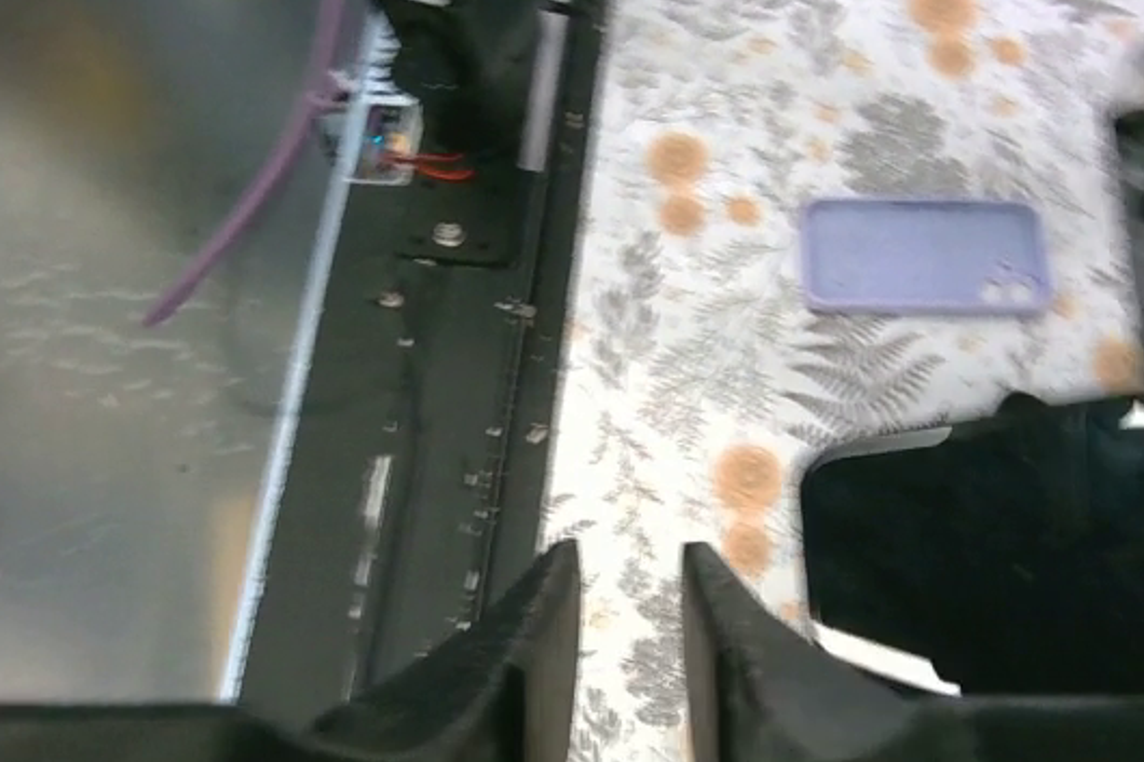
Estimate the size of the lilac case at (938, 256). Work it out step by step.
True span ≈ 15.2 cm
Edge pixels: (801, 256), (1045, 256)
Span in pixels = 1045 - 801 = 244 px
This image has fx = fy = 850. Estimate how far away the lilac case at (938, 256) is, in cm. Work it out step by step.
Depth = focal length * true span / span in pixels = 850 * 15.2 / 244 = 53.0 cm
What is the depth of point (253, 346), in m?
0.510
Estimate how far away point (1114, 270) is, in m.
0.523
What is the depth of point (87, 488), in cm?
48.6
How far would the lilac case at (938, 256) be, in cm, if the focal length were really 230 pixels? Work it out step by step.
Depth = focal length * true span / span in pixels = 230 * 15.2 / 244 = 14.3 cm
